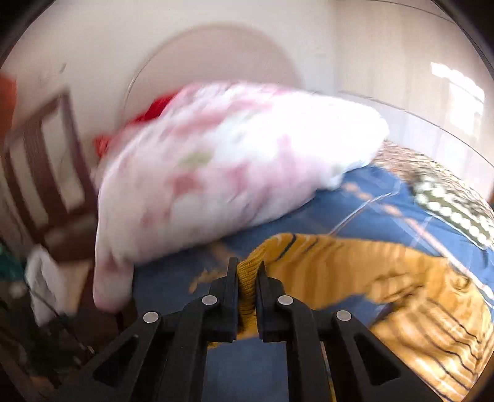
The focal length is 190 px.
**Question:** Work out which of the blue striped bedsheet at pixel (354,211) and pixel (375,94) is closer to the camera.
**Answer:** the blue striped bedsheet at pixel (354,211)

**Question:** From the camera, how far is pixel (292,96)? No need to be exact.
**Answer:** 43 centimeters

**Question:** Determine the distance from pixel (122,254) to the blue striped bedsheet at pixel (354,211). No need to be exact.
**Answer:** 50 centimeters

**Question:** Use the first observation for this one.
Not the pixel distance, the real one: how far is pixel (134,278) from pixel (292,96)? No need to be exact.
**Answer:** 57 centimeters

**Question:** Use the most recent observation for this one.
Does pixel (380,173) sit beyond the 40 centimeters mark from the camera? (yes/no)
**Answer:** yes

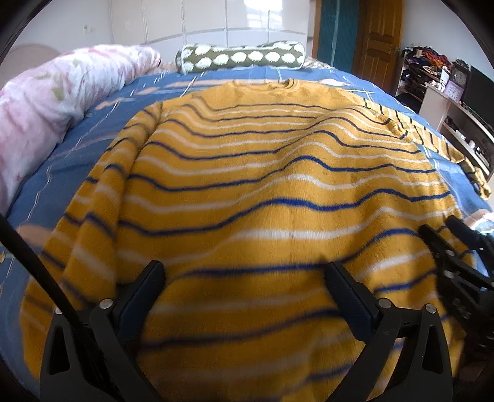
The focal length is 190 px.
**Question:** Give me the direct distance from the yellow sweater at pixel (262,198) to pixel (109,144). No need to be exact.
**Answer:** 25 centimeters

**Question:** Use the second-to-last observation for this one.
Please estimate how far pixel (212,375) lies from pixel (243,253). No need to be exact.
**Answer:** 22 centimeters

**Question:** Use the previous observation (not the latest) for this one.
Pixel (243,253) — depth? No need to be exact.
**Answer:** 35 centimeters

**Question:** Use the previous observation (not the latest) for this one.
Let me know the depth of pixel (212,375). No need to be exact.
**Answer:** 18 centimeters

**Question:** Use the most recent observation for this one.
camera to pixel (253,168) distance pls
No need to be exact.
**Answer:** 15 centimeters

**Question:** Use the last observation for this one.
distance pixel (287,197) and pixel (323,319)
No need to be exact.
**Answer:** 8 centimeters

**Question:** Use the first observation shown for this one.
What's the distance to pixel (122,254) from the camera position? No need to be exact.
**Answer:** 24 centimeters

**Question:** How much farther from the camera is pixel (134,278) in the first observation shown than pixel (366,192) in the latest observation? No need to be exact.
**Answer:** 16 centimeters

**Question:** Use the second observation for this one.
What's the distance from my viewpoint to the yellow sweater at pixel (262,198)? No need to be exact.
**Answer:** 13 centimeters

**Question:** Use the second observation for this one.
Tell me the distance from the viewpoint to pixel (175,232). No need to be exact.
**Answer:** 12 centimeters

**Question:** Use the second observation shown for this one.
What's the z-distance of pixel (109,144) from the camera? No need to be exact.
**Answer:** 22 centimeters

